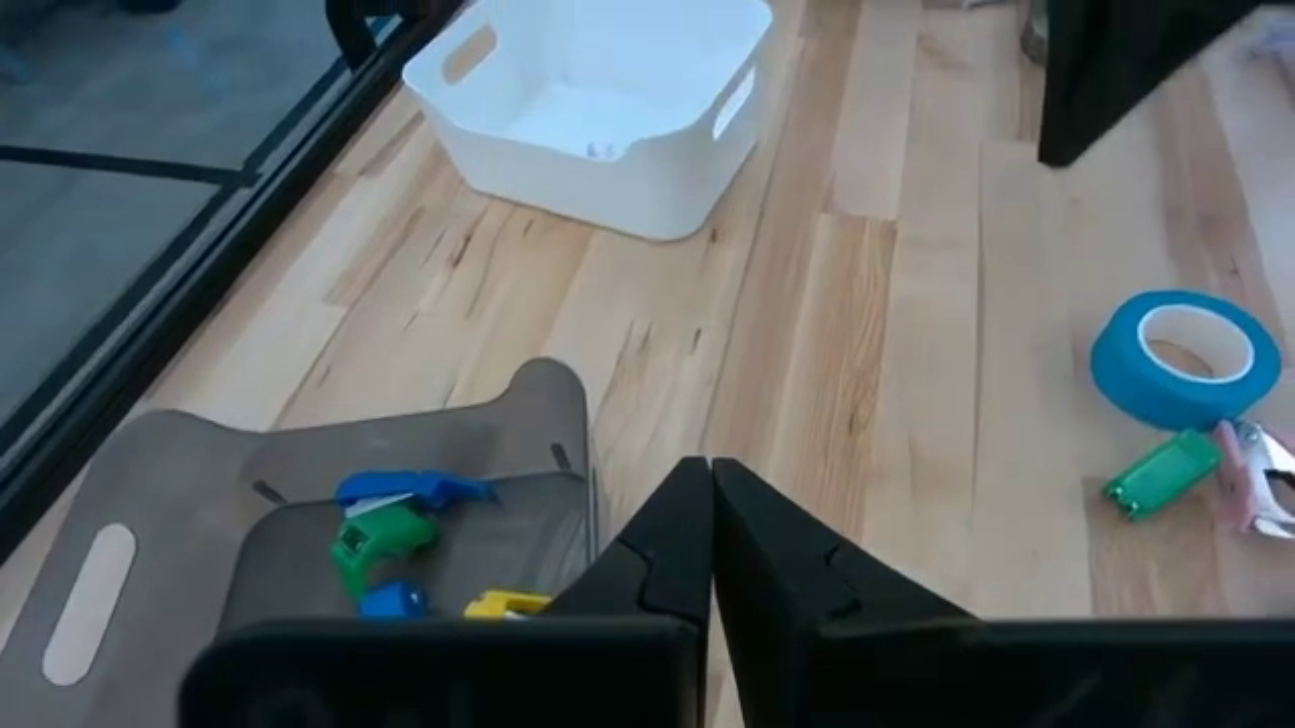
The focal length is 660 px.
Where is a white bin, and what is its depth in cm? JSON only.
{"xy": [597, 102], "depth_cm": 47.7}
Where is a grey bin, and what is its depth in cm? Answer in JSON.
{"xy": [274, 565], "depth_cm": 30.3}
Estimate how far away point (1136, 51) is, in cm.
22.2
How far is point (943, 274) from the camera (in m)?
0.35
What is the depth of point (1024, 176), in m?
0.38
